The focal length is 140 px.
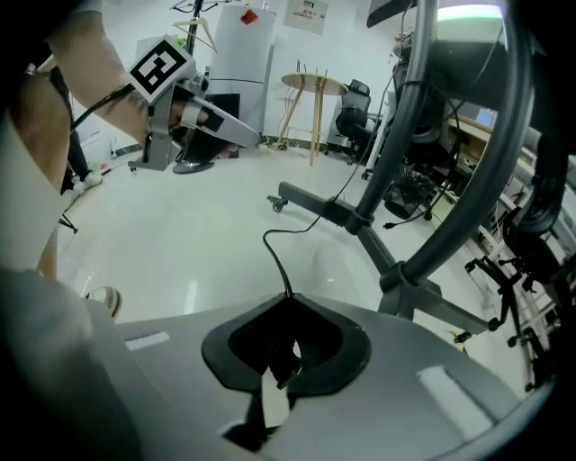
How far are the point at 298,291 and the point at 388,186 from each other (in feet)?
1.078

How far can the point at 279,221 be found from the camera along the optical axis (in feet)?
1.598

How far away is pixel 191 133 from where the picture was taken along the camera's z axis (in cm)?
13.4

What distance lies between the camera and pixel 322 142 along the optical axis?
5.623ft

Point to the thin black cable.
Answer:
[280,267]

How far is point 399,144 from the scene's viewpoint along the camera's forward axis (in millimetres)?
211

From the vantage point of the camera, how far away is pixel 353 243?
45.4 cm

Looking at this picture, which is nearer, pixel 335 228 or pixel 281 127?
pixel 335 228

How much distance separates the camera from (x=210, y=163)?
785 millimetres

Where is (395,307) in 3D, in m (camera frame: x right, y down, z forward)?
(0.168, 0.124, 0.165)

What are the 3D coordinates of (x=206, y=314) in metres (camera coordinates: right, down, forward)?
(-0.050, 0.052, 0.067)

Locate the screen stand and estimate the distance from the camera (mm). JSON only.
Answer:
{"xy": [400, 276], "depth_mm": 202}

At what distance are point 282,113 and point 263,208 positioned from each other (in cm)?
150.1

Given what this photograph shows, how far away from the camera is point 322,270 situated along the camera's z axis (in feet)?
1.179

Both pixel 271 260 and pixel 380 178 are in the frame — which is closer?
pixel 380 178

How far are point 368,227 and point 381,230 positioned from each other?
0.924ft

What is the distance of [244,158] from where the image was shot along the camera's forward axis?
101.0 centimetres

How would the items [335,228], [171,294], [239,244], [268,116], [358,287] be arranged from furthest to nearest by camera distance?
[268,116] > [335,228] > [239,244] > [358,287] > [171,294]

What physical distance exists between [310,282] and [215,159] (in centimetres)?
108.5

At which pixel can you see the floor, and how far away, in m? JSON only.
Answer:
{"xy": [199, 235], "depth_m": 0.384}
